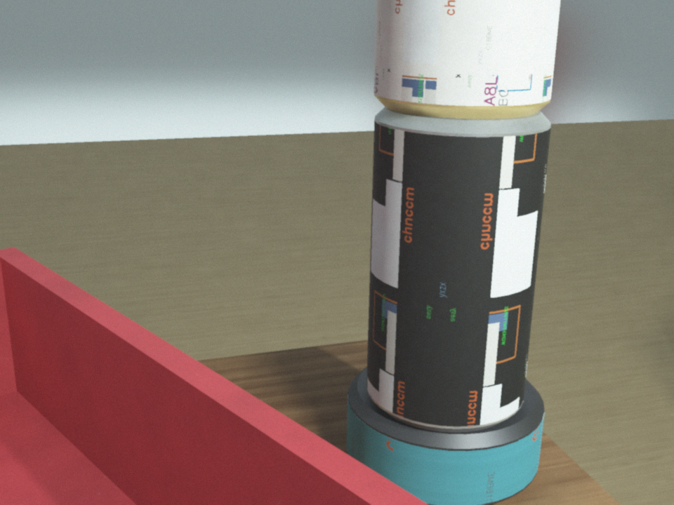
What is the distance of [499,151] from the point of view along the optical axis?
0.271 metres

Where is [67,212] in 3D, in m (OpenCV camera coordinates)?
(-1.039, -0.153, 3.042)

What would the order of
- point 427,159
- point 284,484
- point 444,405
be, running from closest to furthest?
point 284,484 → point 427,159 → point 444,405

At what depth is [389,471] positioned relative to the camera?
1.044ft

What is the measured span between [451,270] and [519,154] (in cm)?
4.7

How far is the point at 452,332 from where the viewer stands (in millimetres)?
291

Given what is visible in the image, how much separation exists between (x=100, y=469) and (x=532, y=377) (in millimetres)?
1562

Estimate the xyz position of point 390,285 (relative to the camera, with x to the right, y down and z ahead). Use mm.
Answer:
(20, 12, 299)

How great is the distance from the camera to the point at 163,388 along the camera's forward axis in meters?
0.275

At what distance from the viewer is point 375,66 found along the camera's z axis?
0.293 metres

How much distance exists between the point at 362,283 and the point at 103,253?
0.875 metres

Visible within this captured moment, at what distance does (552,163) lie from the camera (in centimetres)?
407.3

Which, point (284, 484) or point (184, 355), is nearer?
point (284, 484)

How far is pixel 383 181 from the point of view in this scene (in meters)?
0.292

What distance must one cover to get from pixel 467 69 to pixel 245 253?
236.5 centimetres

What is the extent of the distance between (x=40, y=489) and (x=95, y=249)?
2399mm

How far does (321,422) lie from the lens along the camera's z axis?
0.382 m

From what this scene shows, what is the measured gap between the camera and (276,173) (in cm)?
375.5

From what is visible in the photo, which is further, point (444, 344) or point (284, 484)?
point (444, 344)

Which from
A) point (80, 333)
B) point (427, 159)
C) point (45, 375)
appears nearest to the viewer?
point (427, 159)

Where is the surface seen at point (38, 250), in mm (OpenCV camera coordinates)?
(-982, -6, 2598)

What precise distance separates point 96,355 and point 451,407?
0.141 m

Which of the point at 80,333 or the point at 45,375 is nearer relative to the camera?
the point at 80,333
